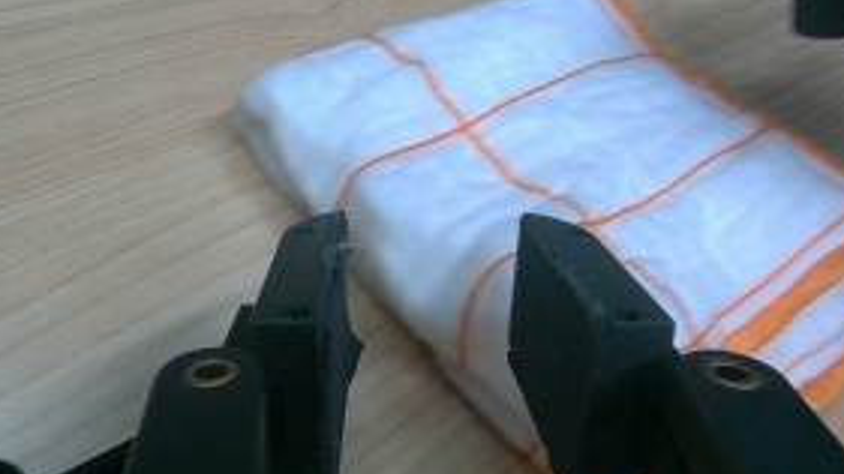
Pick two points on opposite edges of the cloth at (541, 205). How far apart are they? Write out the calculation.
Actual span ≈ 15.4 cm
Endpoints: (321, 52), (829, 405)
Span in the image = √((829 - 321)² + (405 - 52)²) = 619 px
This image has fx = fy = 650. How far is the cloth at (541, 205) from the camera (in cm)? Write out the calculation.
Distance = focal length × actual span / span in the image = 650 × 15.4 / 619 = 16.2 cm
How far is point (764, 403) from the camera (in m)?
0.065
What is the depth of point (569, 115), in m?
0.179
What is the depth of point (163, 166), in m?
0.165
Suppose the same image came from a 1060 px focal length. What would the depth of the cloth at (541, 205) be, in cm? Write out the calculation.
Distance = focal length × actual span / span in the image = 1060 × 15.4 / 619 = 26.4 cm
